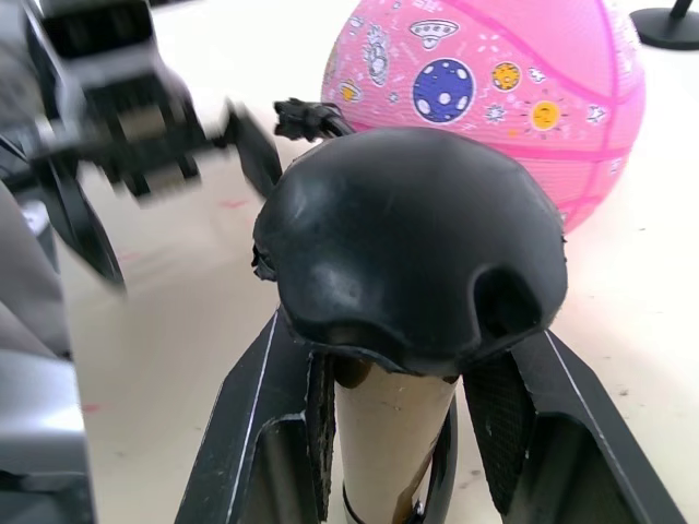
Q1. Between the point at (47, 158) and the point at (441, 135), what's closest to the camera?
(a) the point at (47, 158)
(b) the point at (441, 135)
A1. b

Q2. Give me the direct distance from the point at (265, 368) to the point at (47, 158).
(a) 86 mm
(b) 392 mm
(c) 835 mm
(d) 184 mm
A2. d

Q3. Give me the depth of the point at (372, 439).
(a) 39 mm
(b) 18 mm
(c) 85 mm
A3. c

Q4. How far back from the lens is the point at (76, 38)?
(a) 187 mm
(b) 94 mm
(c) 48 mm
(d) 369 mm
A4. a

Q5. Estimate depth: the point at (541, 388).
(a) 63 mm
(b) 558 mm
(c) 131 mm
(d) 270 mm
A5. a

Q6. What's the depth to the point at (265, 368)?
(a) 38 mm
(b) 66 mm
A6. b

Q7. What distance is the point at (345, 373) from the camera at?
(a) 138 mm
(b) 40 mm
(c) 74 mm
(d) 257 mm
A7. c

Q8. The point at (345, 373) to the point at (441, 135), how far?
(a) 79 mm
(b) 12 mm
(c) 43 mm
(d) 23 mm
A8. c

